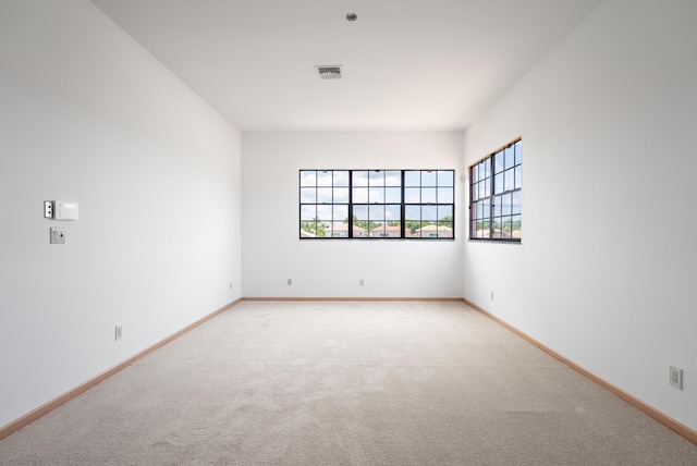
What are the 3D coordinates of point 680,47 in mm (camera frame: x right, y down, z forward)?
(1945, -1089, 2154)

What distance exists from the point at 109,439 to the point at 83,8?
2.97 m

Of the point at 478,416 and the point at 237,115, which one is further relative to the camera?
the point at 237,115

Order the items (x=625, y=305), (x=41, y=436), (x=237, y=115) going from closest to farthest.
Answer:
(x=41, y=436) → (x=625, y=305) → (x=237, y=115)

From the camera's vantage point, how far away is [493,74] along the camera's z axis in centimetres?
404

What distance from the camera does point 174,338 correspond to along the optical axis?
405 centimetres

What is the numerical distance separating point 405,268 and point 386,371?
3.38 m

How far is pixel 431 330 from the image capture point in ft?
14.5

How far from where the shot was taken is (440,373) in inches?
119

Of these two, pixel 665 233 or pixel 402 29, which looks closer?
pixel 665 233

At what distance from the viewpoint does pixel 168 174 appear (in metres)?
3.98

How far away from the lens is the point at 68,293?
258 cm

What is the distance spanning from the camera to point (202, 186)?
484cm

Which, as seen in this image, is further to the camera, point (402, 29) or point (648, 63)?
point (402, 29)

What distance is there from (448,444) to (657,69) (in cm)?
261

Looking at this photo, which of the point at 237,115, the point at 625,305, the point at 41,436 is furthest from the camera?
the point at 237,115

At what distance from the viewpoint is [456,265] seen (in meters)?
6.32

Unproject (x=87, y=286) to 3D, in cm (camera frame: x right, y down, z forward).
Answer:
(-196, 41, 277)

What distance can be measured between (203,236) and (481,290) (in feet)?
13.2

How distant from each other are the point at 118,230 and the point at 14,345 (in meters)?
1.19

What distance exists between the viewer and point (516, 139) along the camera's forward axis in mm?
4367

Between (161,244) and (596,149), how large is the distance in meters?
4.09

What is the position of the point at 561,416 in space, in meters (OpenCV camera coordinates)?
(1.33, 1.14, 2.29)
